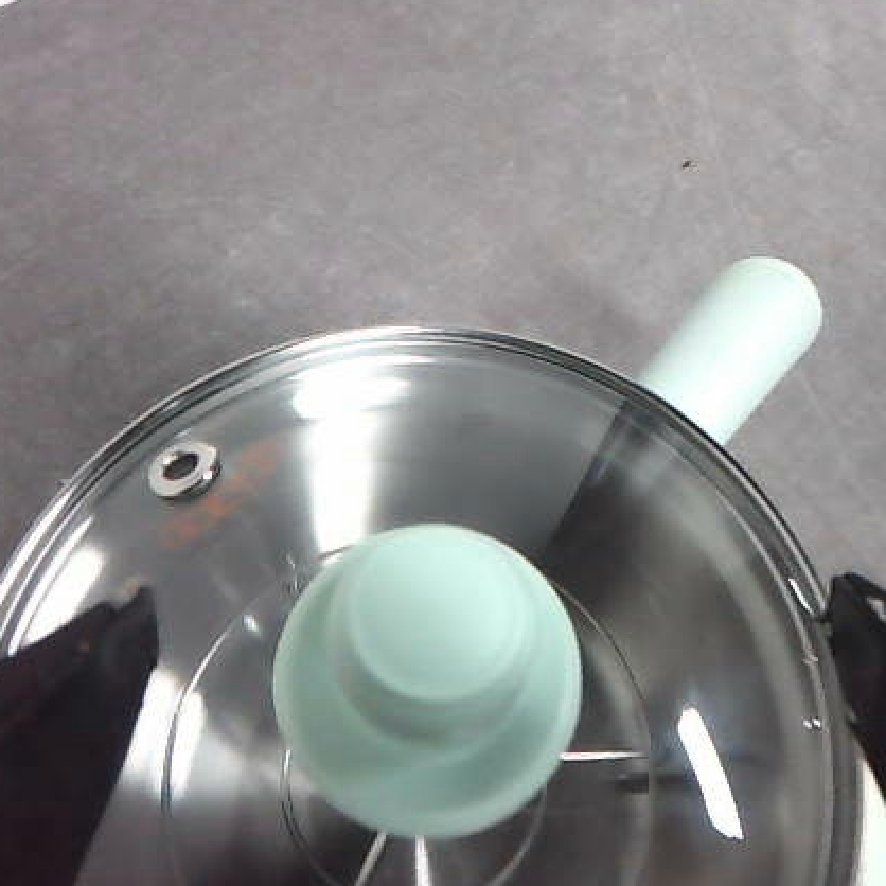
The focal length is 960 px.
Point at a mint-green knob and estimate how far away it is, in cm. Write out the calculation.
Location: (424, 672)
Endpoints: (320, 791), (539, 572)
Size in the image = sqrt((539 - 320)^2 + (791 - 572)^2) = 310 px
True size ≈ 4.6 cm
Depth = focal length * true size / size in the image = 960 * 4.6 / 310 = 14.2 cm
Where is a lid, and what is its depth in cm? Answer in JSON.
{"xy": [675, 651], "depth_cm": 19.5}
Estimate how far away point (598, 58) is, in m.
0.493
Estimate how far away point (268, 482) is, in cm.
19.6
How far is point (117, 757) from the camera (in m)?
0.112
